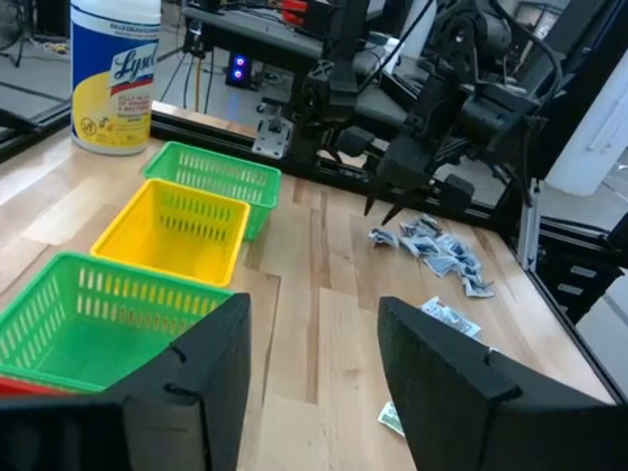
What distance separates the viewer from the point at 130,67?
20.80 inches

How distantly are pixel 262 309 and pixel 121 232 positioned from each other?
0.493 feet

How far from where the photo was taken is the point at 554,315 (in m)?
0.573

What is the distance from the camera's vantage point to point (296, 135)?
0.673 metres

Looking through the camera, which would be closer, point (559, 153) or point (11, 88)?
point (559, 153)

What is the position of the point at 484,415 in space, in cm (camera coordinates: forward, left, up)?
(6.3, -2.5, -2.6)

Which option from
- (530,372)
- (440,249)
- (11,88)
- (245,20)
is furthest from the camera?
(11,88)

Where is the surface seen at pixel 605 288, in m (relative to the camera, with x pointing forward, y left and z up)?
(0.795, -0.519, -0.095)

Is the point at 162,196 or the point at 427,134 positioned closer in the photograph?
the point at 162,196

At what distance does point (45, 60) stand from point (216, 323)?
169.55 inches

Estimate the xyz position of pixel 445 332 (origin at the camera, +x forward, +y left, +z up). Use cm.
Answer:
(8.5, -2.5, -1.9)

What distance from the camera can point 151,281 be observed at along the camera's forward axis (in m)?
0.320

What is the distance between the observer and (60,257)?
11.91 inches

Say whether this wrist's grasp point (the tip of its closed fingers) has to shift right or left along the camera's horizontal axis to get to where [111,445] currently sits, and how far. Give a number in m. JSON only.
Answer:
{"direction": "left", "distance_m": 0.019}

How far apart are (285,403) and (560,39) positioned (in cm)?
64.8

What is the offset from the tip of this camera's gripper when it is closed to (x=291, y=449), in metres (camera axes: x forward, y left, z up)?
(0.189, 0.018, -0.132)

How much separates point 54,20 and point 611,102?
473.6 centimetres

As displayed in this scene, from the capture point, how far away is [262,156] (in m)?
0.695

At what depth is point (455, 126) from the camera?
0.506m

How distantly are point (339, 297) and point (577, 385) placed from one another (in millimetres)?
264

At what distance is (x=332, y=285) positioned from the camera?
480 mm

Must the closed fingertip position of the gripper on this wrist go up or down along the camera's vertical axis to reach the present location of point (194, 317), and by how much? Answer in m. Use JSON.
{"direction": "down", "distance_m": 0.046}

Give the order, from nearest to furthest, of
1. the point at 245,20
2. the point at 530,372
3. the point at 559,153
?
the point at 530,372 → the point at 559,153 → the point at 245,20

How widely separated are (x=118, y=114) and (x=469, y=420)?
59.6 centimetres

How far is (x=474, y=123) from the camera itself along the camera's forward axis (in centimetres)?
48.0

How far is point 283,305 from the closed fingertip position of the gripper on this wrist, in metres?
0.322

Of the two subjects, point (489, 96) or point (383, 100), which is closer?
point (489, 96)
